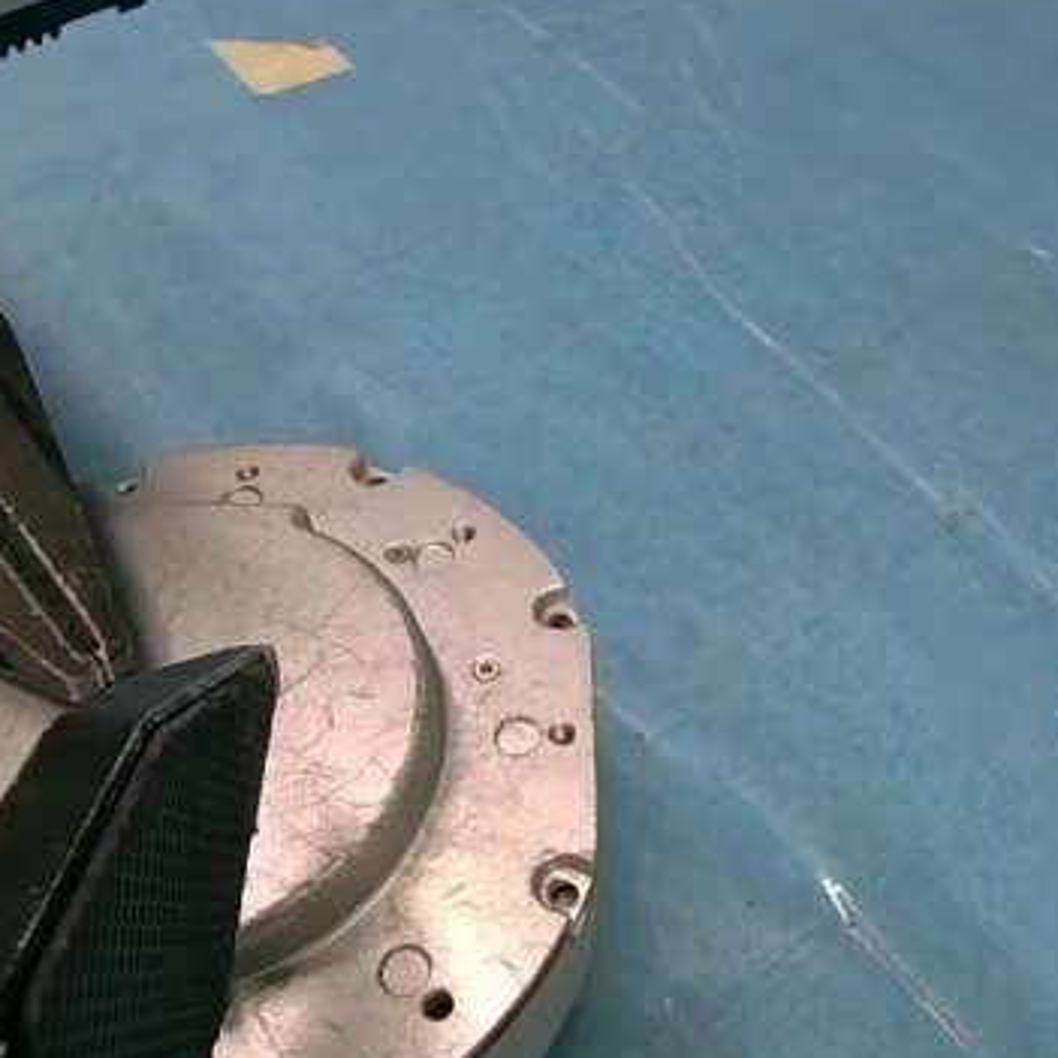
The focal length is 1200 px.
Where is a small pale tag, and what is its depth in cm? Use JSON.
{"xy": [281, 61], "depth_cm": 30.6}
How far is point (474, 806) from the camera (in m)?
0.127
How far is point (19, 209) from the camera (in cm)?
26.6
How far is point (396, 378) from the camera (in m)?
0.235
